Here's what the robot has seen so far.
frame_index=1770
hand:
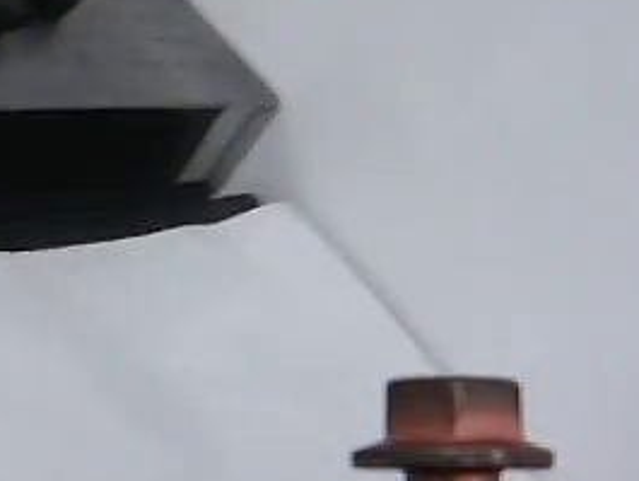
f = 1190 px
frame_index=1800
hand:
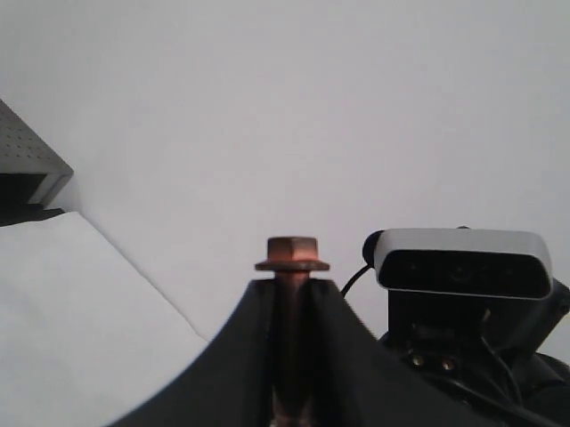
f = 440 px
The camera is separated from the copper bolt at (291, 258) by 11 centimetres.
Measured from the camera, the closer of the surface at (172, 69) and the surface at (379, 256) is the surface at (379, 256).
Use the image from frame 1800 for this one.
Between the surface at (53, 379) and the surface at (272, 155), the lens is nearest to the surface at (53, 379).
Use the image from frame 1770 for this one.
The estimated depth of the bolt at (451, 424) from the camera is 11 centimetres.
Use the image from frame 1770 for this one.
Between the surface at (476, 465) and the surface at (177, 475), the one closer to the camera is the surface at (476, 465).
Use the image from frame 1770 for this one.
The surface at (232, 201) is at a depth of 88 centimetres.
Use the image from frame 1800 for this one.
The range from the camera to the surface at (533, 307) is 22 centimetres.
